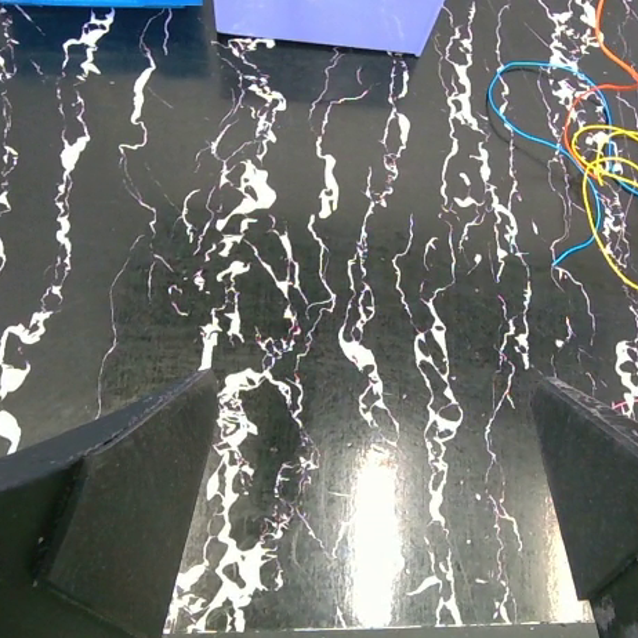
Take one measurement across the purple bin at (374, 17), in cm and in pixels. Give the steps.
Physical span ≈ 16.6 cm
Edges: (216, 19), (435, 19)
Span in pixels = 435 − 216 = 219 px
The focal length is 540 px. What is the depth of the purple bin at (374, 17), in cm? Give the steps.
Depth = focal length × physical span / span in pixels = 540 × 16.6 / 219 = 40.9 cm
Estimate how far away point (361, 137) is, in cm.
42.1
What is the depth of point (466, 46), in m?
0.47
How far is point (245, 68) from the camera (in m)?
0.41
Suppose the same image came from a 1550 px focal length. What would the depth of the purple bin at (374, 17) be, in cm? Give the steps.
Depth = focal length × physical span / span in pixels = 1550 × 16.6 / 219 = 117.5 cm
